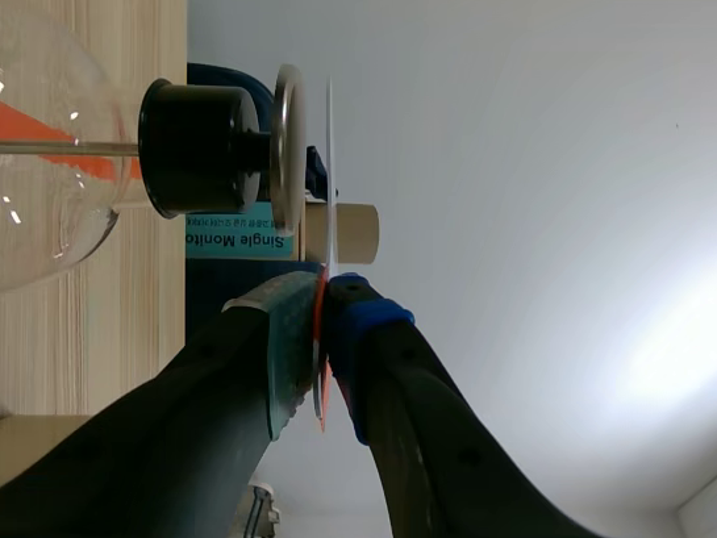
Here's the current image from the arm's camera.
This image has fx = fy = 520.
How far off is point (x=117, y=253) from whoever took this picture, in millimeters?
372
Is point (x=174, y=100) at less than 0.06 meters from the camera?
no
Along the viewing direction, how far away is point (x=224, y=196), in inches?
5.7
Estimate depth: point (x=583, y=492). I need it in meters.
2.098
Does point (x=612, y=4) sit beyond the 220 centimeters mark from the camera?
no
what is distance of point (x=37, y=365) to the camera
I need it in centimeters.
27.7
